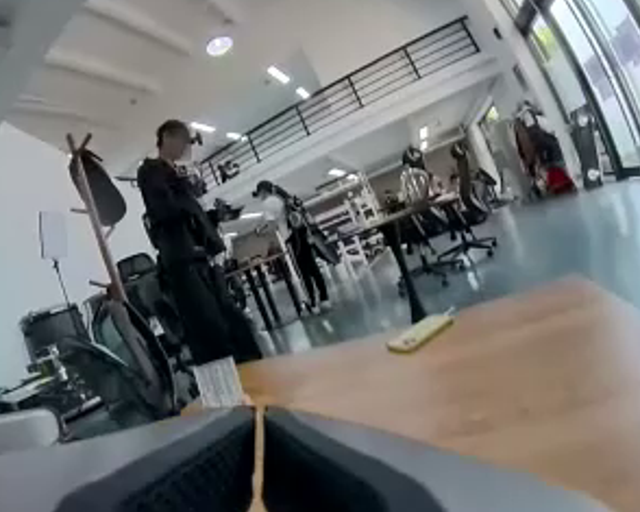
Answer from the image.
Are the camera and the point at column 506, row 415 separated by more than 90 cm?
no
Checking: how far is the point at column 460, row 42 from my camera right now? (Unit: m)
I'd say 5.065 m.
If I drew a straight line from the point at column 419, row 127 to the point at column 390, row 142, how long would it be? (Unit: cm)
Estimated: 58.4 cm.
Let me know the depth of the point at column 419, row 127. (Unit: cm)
578.0 cm or so.
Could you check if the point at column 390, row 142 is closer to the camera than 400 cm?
no
